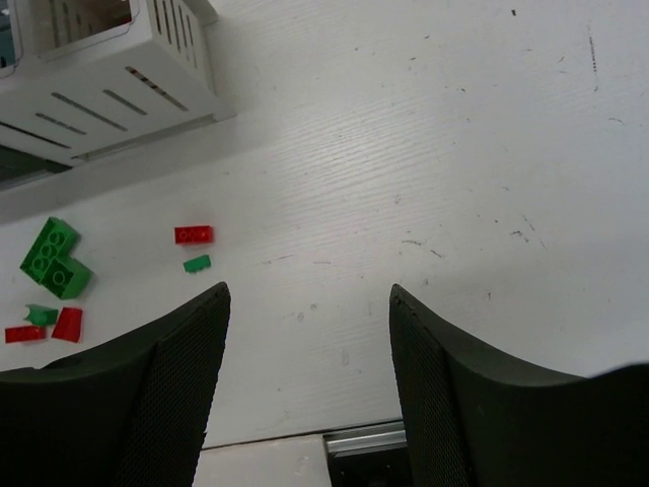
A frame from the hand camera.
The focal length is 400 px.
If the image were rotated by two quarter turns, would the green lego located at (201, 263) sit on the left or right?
Right.

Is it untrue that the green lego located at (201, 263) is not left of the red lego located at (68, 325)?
No.

